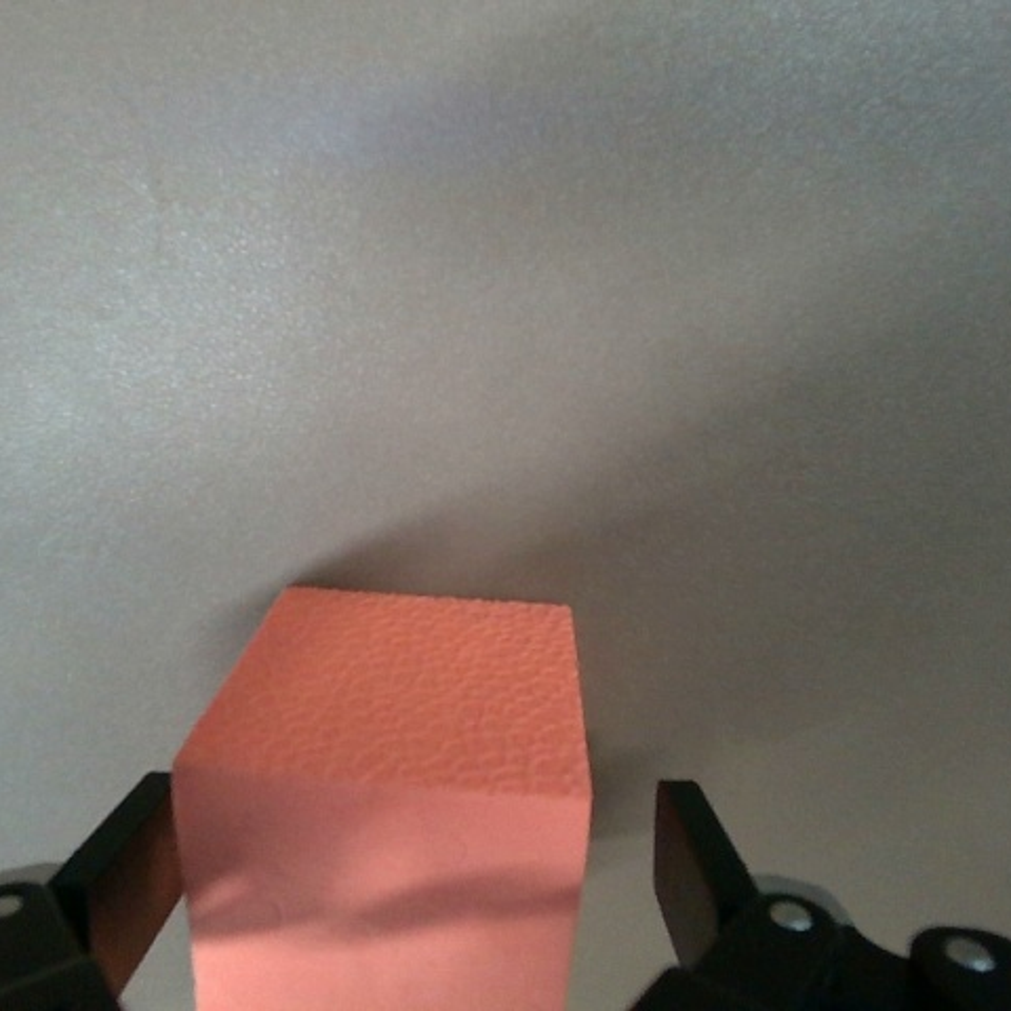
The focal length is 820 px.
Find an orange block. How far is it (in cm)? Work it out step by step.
Pixel: (380, 778)
Opposite edges: (175, 799), (588, 799)
Size in pixels = 588 - 175 = 413 px
True size ≈ 5.9 cm
Depth = focal length · true size / size in pixels = 820 · 5.9 / 413 = 11.7 cm
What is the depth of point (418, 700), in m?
0.13
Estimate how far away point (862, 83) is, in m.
0.14
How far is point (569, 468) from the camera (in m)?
0.16
